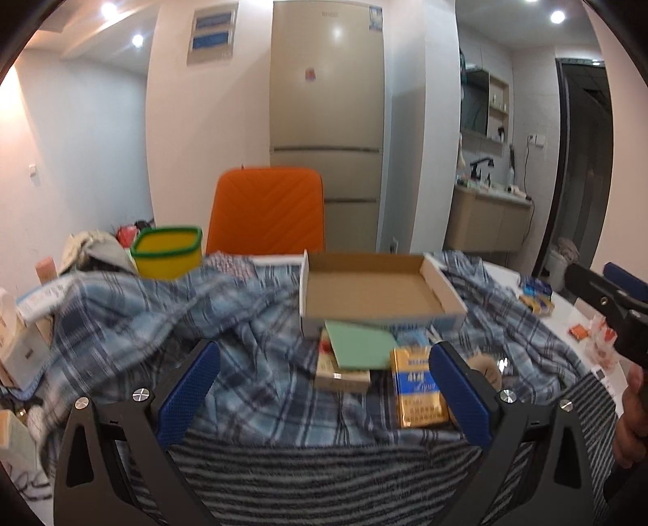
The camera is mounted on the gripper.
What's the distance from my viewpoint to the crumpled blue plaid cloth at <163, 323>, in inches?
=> 6.8
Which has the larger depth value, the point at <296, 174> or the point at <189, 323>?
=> point at <296, 174>
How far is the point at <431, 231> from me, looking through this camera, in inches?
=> 52.8
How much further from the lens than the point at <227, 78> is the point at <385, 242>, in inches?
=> 23.6
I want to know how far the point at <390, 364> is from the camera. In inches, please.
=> 9.8
